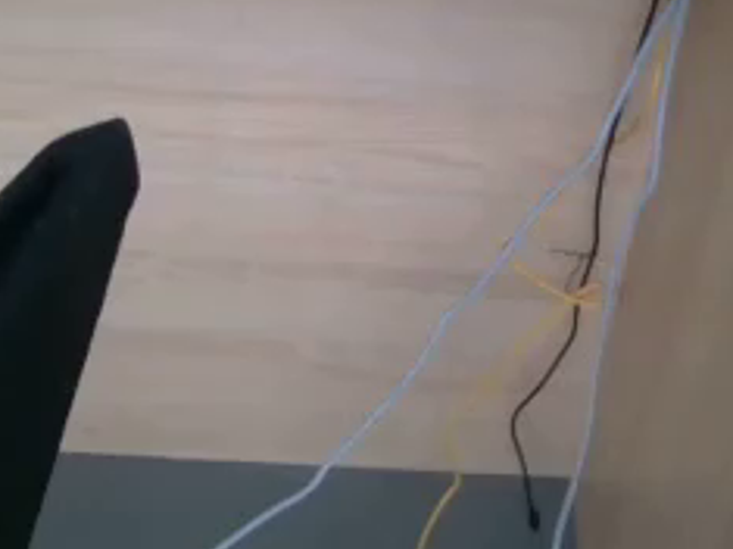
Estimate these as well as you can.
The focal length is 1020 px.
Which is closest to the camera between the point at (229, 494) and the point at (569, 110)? point at (569, 110)
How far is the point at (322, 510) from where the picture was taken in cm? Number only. 115.2
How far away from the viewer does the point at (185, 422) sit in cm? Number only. 118.1
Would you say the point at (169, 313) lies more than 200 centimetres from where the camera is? No
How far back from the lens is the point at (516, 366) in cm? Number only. 106.6
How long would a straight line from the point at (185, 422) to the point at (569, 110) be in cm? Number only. 57.7
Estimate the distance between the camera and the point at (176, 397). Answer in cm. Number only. 115.4
